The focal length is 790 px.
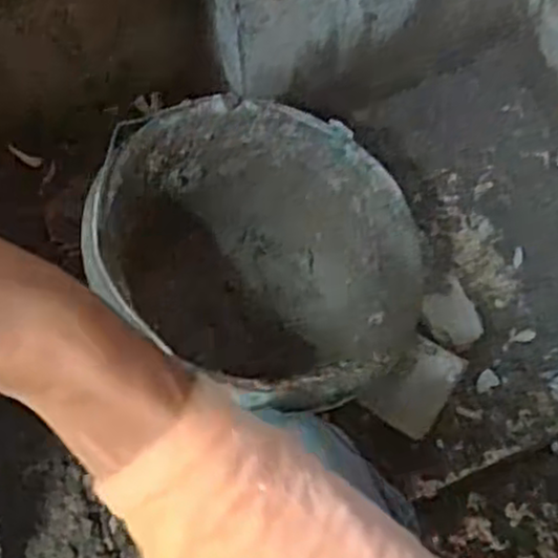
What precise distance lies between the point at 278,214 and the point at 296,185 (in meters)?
0.040

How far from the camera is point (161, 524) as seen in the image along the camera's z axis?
0.965 feet

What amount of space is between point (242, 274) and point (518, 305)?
0.285 m

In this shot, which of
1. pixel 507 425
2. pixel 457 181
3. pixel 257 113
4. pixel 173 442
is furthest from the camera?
pixel 457 181

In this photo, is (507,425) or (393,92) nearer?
(507,425)

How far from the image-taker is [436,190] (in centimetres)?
87.7

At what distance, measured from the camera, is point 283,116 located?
0.689m

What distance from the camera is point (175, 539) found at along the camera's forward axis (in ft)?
0.966

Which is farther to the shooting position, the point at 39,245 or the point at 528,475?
the point at 39,245

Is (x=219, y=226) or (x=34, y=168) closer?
(x=219, y=226)

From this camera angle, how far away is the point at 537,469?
2.555 feet

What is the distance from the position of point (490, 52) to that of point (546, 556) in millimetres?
535

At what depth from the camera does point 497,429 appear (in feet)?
2.542

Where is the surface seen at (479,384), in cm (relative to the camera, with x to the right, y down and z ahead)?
(19.5, 10.2, 77.9)

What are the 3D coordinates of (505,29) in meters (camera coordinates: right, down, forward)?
(0.249, -0.275, 0.869)

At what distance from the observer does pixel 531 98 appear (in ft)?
2.905

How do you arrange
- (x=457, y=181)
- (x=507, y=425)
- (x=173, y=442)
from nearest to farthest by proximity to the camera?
(x=173, y=442) → (x=507, y=425) → (x=457, y=181)

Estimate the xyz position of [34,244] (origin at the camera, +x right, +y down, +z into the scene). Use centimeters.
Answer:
(-28.0, -3.9, 90.0)

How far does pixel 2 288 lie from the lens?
0.813 feet

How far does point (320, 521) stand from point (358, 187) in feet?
1.457

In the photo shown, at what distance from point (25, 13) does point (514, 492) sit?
65.7cm

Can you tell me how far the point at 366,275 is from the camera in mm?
702

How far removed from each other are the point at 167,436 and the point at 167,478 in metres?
0.017
